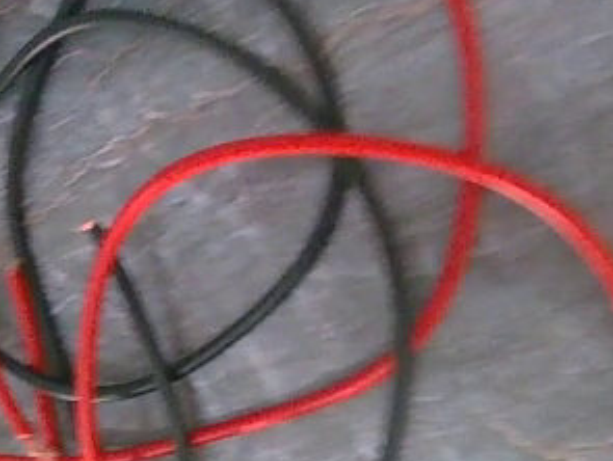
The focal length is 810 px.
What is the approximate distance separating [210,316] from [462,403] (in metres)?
0.049

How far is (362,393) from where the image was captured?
0.148 meters

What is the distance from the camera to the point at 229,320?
0.507 feet

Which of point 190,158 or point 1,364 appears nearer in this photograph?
point 190,158

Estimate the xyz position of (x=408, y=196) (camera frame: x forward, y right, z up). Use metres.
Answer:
(0.143, 0.017, 0.006)

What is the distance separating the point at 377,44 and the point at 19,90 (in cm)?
7.3

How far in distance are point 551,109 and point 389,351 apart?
4.9 centimetres

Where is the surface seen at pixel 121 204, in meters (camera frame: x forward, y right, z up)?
(0.159, -0.037, 0.005)

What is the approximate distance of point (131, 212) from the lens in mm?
143

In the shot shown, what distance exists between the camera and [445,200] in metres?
0.142

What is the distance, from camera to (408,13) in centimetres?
14.1

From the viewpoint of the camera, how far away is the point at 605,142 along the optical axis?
0.440 feet

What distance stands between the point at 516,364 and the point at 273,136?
0.186 feet

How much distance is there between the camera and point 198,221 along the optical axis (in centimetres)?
15.5

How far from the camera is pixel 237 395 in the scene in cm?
15.5

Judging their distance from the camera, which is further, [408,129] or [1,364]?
[1,364]
